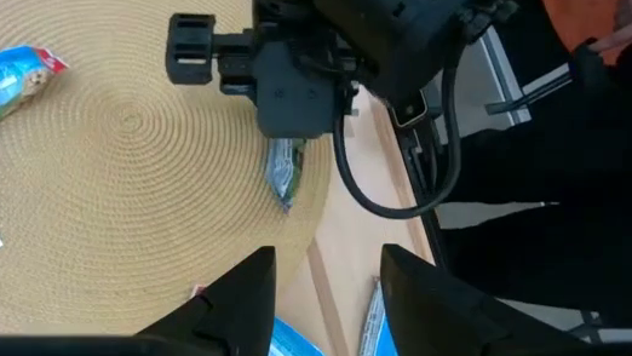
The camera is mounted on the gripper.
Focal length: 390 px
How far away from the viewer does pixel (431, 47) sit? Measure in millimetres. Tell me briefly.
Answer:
Pixel (431, 47) appears at a camera distance of 185 millimetres.
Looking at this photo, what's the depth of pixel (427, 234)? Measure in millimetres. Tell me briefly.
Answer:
Pixel (427, 234) lies at roughly 422 millimetres from the camera.
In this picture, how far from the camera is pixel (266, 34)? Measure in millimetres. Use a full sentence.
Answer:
The distance from the camera to pixel (266, 34) comes out to 241 millimetres.
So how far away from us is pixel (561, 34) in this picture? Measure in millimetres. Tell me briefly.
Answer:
Pixel (561, 34) lies at roughly 1779 millimetres from the camera.
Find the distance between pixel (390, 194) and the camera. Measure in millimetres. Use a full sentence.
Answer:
From where the picture was taken, pixel (390, 194) is about 416 millimetres away.
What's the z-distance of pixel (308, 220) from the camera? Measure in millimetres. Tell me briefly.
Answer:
Looking through the camera, pixel (308, 220) is about 362 millimetres away.
